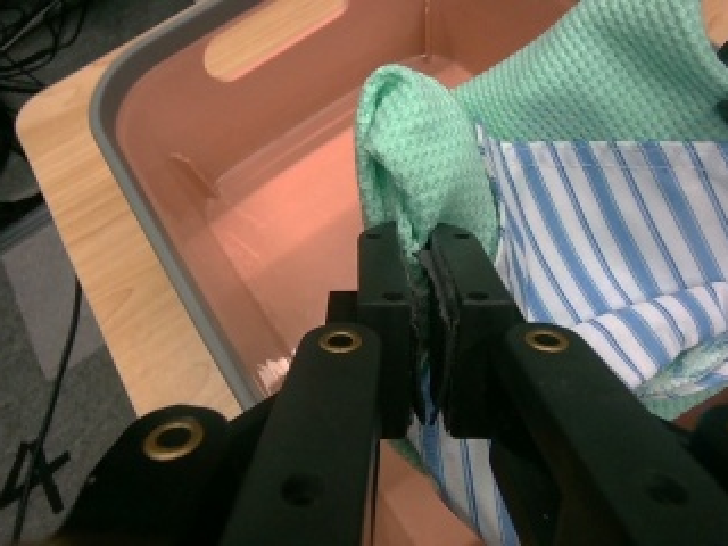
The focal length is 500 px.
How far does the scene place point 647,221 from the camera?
135 millimetres

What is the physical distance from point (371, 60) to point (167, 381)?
20.6 cm

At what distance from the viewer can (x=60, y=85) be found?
0.349m

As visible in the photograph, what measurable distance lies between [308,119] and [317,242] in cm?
8.0

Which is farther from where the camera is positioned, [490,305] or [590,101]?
[590,101]

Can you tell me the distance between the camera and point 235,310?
0.643 feet

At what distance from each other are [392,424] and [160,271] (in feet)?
0.723

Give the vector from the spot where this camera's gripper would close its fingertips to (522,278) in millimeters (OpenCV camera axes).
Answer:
(29, -1, 18)

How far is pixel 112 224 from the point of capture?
0.290m

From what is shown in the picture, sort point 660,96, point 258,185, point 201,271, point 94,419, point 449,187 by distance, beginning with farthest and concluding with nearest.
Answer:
point 94,419
point 258,185
point 201,271
point 660,96
point 449,187

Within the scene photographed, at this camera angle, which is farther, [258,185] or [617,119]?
[258,185]

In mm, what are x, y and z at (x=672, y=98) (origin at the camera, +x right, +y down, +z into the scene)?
(80, -45, 125)

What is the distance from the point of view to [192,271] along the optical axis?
173mm

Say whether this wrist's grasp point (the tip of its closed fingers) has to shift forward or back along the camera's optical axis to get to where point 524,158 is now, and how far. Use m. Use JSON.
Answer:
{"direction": "forward", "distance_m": 0.030}

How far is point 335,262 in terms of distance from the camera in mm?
250

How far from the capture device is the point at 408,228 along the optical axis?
4.13 inches

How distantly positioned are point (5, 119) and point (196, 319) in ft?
5.001

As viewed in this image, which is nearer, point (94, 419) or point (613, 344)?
point (613, 344)

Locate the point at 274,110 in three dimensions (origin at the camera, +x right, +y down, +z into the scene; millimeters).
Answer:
(-49, -89, 271)

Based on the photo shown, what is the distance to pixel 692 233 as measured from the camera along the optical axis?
133 millimetres

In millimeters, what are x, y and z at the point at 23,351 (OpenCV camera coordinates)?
(-713, 165, 1048)

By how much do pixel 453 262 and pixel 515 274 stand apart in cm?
4.3

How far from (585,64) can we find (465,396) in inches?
3.93

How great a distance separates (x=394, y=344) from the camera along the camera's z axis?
8.1cm

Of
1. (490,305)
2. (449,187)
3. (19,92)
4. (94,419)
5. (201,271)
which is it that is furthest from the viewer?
(19,92)

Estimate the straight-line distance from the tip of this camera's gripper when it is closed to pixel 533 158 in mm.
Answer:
58

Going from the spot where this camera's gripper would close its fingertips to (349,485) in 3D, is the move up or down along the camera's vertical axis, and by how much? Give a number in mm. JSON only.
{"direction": "down", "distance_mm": 20}
